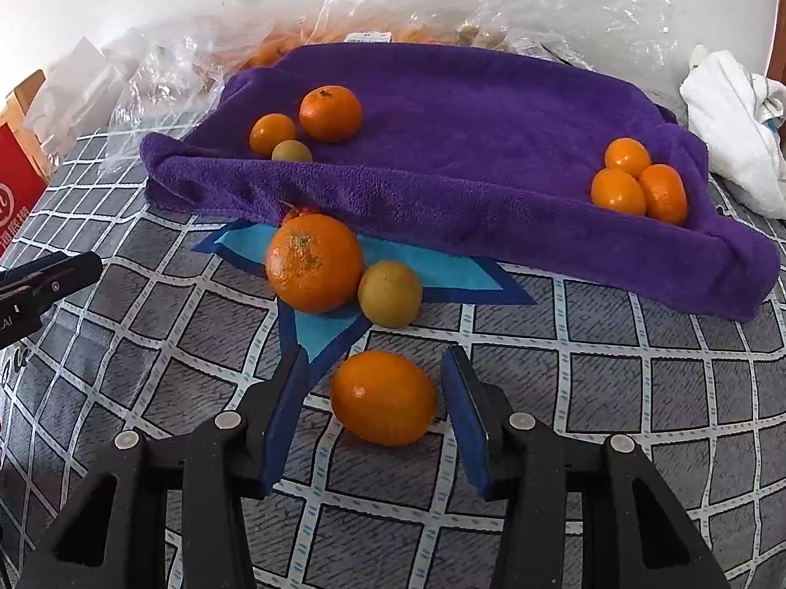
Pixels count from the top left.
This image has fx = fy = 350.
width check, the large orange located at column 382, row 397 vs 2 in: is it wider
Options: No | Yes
No
